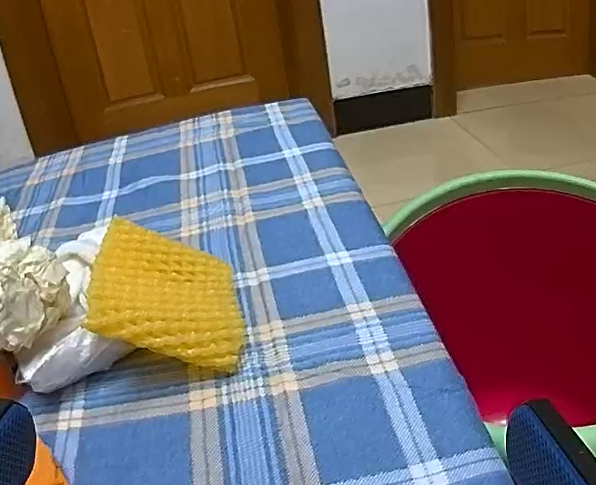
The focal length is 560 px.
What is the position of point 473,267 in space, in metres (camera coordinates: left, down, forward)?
(-0.137, 0.020, 0.425)

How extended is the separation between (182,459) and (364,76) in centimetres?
168.2

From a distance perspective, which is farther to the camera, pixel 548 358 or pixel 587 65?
pixel 587 65

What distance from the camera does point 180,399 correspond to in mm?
252

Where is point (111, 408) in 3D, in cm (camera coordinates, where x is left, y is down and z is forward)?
(8.9, 8.0, 25.2)

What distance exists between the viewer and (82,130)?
1884 millimetres

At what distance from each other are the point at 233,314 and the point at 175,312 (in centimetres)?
3.2

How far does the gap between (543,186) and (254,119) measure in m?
0.27

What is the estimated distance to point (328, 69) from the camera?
171.8 centimetres

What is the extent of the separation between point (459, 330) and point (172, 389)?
27.5 centimetres

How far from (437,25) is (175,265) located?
167.8cm

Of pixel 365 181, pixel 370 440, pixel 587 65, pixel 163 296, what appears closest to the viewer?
pixel 370 440

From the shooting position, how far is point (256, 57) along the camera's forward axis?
1862 mm

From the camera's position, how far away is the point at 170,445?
22.9cm

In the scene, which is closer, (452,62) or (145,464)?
(145,464)

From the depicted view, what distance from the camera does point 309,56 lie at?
168.3cm

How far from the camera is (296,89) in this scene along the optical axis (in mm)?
1844

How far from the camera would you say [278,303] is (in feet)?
0.99

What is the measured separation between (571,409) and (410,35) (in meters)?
1.50

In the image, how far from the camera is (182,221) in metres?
0.39

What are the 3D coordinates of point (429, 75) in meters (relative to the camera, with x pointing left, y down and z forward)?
(-0.446, -0.558, 1.802)

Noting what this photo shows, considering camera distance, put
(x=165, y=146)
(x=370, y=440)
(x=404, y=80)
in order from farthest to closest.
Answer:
1. (x=404, y=80)
2. (x=165, y=146)
3. (x=370, y=440)
